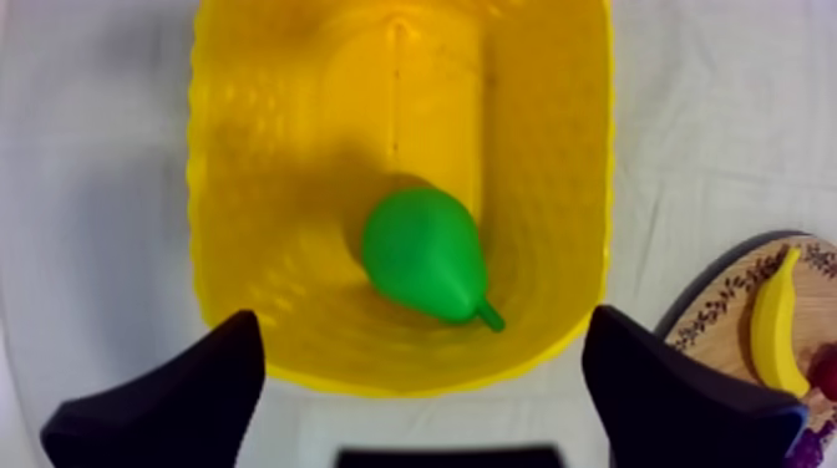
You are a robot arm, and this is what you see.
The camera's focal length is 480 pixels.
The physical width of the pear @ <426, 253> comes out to 63 mm.
